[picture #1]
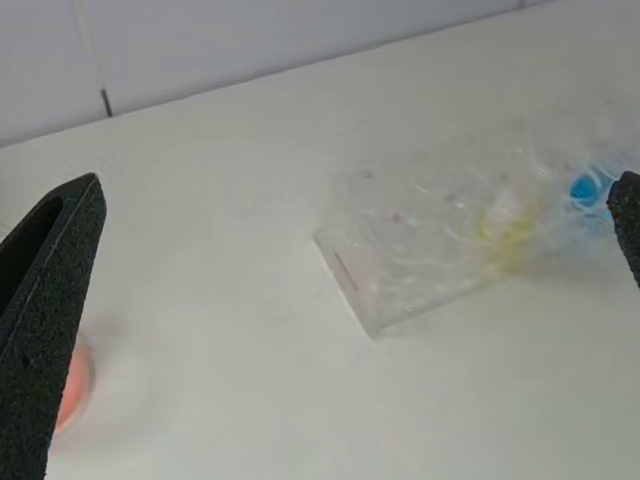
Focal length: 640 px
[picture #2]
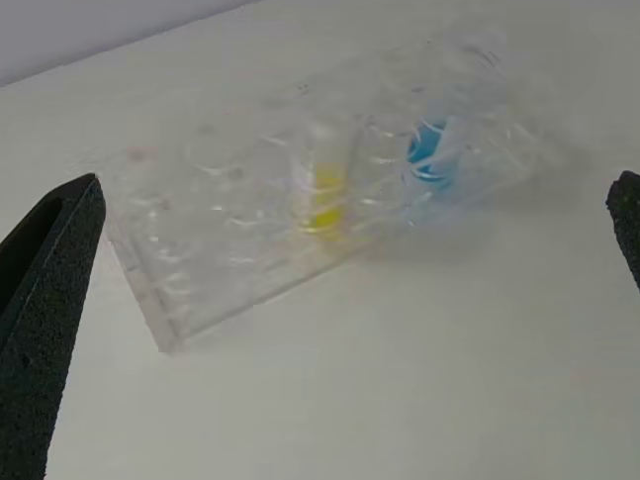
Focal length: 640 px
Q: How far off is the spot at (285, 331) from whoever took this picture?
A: 33.8 cm
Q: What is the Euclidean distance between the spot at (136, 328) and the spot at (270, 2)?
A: 30.0 cm
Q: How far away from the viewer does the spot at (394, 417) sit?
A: 31.0 cm
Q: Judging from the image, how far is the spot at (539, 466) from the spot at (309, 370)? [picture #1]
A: 13.9 cm
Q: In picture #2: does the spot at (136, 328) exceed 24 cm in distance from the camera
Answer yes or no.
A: yes
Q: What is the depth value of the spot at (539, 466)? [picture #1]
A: 35.8 cm
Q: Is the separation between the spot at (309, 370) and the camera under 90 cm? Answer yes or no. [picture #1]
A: yes
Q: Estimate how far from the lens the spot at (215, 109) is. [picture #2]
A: 43.6 cm
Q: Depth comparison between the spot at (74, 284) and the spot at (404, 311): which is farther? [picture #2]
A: the spot at (404, 311)
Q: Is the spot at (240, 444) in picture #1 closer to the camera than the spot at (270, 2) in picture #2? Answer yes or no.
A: yes
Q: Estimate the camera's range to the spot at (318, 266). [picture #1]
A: 43.5 cm
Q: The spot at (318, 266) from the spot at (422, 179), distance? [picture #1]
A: 10.9 cm
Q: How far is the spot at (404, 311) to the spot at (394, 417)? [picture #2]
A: 5.9 cm
